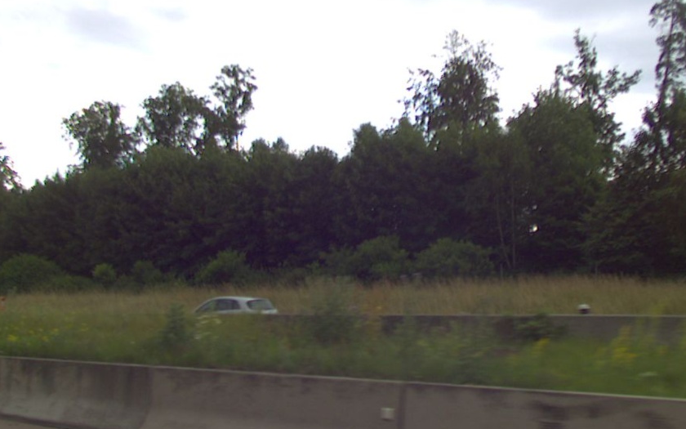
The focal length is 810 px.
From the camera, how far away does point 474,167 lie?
50.4 m

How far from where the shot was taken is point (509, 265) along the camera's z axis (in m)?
51.5

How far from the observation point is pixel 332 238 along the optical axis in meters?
56.1

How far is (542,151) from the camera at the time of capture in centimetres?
4958

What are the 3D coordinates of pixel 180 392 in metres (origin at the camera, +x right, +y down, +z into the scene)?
(-1.78, 1.88, 8.67)

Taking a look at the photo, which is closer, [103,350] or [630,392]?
[630,392]

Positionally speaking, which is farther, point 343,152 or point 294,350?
point 343,152

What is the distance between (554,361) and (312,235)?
48.6 meters

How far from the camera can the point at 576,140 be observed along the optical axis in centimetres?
4771

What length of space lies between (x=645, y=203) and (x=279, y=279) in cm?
2547

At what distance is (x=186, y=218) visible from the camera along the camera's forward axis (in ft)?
204

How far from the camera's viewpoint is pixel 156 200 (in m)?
63.8

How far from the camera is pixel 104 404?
9.46 meters

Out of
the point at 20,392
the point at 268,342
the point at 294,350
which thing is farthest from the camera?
the point at 20,392

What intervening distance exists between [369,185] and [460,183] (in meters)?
5.70

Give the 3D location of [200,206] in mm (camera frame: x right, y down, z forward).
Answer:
(-10910, -572, 62258)

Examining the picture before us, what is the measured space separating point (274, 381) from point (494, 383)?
2265mm

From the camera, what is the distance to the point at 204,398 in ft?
27.7

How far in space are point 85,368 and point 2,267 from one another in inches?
2863

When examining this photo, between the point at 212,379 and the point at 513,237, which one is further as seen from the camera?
the point at 513,237

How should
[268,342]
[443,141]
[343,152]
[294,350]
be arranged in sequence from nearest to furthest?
[294,350]
[268,342]
[443,141]
[343,152]

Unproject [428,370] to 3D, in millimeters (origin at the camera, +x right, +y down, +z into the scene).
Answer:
(750, 1341, 7149)

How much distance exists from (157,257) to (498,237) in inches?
1089
